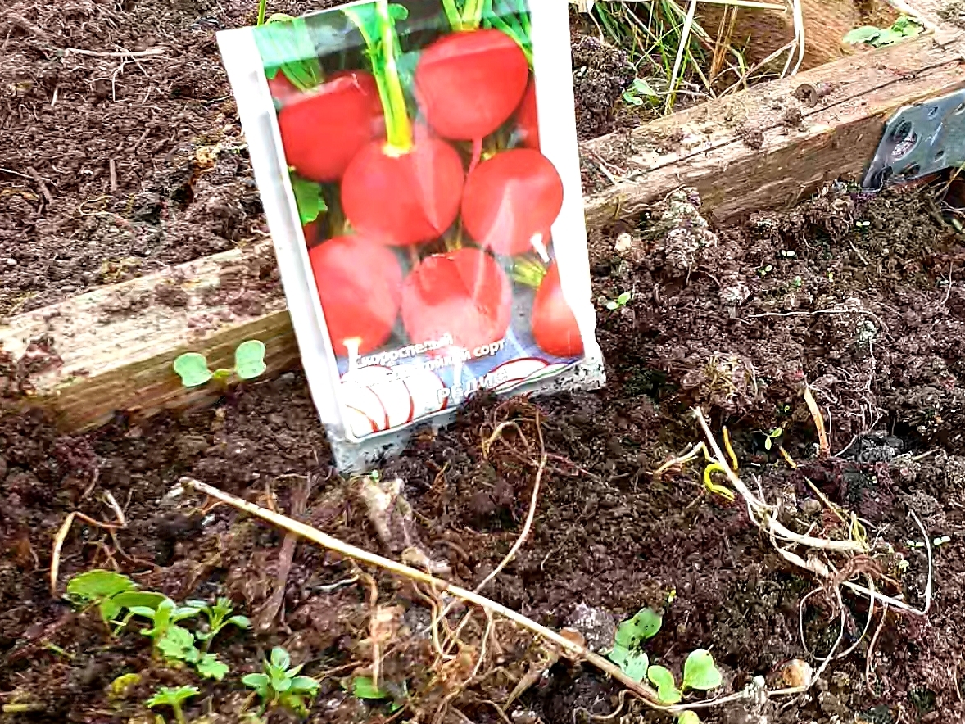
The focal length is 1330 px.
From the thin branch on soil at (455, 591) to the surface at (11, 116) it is 11.3 inches.
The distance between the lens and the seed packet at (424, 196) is 15.4 inches.
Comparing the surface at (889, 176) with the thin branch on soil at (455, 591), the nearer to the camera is the thin branch on soil at (455, 591).
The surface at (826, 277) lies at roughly 18.9 inches from the camera.
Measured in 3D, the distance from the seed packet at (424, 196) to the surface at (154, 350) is 3.6 inches.
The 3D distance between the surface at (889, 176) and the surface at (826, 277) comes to 2.2 inches.
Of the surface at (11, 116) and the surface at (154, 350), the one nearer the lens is the surface at (154, 350).
